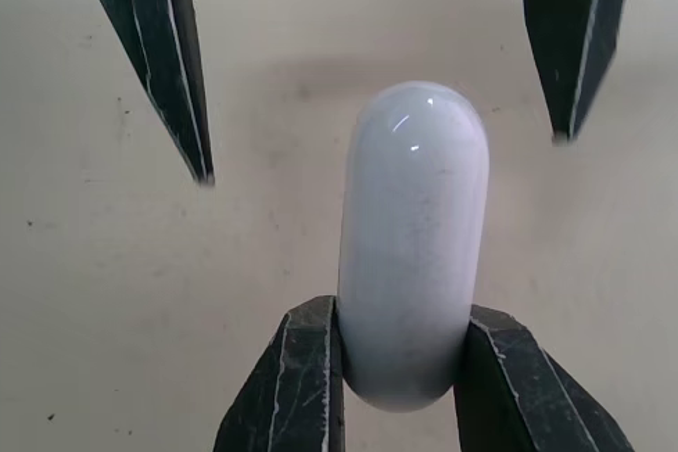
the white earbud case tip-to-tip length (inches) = 1.9
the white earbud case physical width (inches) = 0.8
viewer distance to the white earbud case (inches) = 3.0
